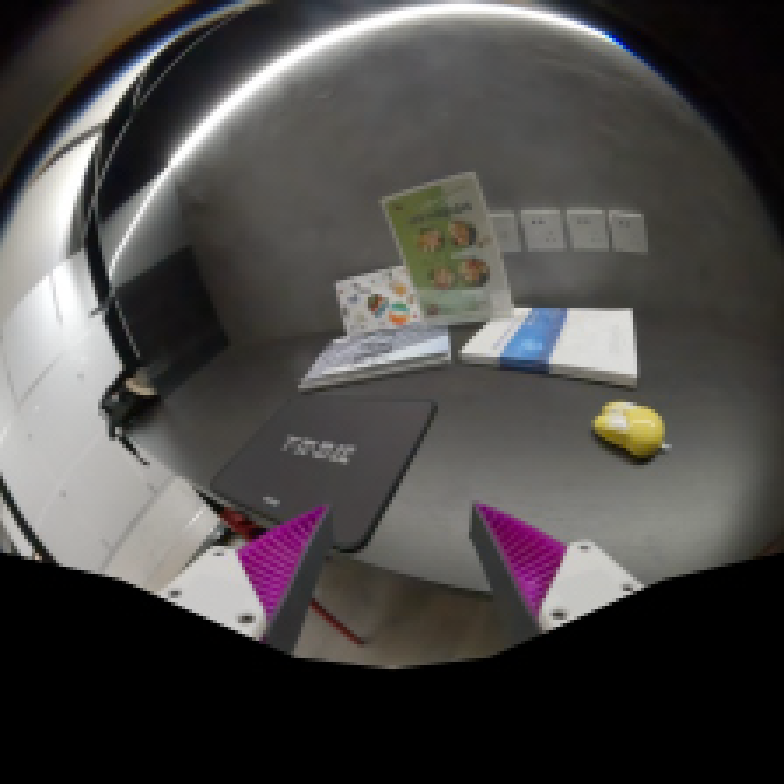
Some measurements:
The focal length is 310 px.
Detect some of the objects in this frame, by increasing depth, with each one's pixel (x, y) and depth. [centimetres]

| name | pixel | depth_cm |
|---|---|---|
| yellow computer mouse | [635, 428] | 24.7 |
| black mouse pad | [344, 453] | 39.9 |
| white and blue book | [596, 344] | 41.3 |
| white wall socket | [586, 229] | 47.0 |
| white wall socket | [544, 229] | 51.6 |
| white wall socket | [505, 225] | 54.9 |
| magazine | [442, 232] | 55.1 |
| white and blue book | [355, 358] | 63.4 |
| white patterned card | [383, 299] | 73.9 |

